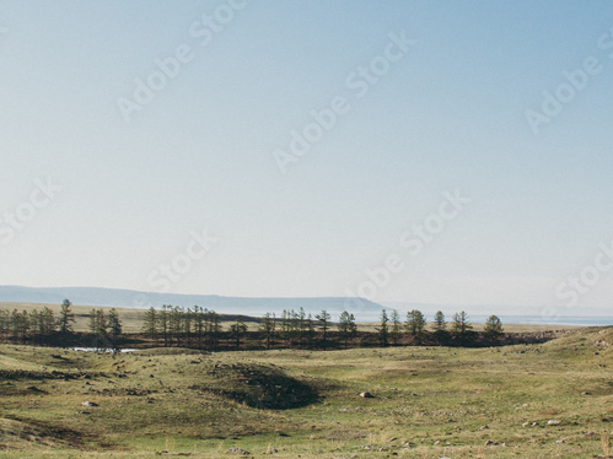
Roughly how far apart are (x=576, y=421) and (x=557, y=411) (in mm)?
4199

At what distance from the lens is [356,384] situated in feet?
223

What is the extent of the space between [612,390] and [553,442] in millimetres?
27970

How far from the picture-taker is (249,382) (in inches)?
2470

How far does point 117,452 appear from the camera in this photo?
35124 mm

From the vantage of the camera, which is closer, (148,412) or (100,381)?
(148,412)

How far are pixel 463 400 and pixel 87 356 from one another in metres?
46.7

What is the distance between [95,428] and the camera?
4336 centimetres

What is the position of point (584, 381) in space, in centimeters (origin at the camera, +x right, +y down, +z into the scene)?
(2627, 1477, 5957)

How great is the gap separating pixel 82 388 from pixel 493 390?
39.8 metres

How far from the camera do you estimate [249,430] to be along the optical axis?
46.1 m

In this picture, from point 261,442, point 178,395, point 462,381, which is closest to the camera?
point 261,442

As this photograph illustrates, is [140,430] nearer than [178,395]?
Yes

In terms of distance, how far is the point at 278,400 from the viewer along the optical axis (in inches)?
2361

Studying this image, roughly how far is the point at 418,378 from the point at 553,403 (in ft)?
72.6

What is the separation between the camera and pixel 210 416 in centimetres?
4784

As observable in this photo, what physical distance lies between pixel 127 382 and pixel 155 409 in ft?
35.5

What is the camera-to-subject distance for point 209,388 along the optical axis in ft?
193

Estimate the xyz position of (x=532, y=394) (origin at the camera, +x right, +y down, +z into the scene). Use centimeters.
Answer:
(2068, 1550, 5711)

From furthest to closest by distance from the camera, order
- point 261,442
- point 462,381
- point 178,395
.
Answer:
point 462,381
point 178,395
point 261,442

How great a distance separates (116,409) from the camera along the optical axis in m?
48.0

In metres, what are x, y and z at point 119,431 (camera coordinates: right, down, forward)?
(-14.04, 15.25, 43.81)

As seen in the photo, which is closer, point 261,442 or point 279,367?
point 261,442
